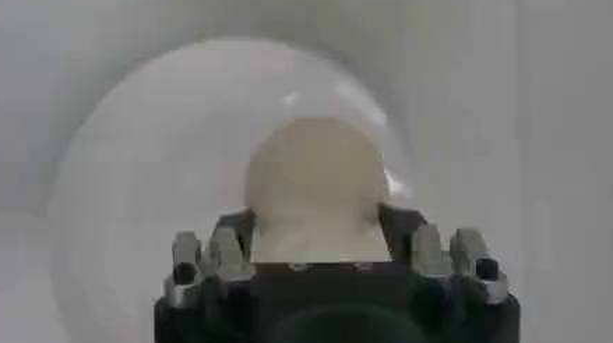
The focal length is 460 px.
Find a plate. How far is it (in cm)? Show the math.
Location: (129, 198)
Edge pixels: (53, 276), (350, 75)
Apparent size = √((350 - 53)² + (276 - 75)²) = 359 px
Actual size ≈ 28.4 cm
Distance from the camera = focal length · actual size / apparent size = 460 · 28.4 / 359 = 36.4 cm
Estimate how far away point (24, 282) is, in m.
0.32
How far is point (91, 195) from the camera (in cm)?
33.8
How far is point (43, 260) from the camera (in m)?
0.33
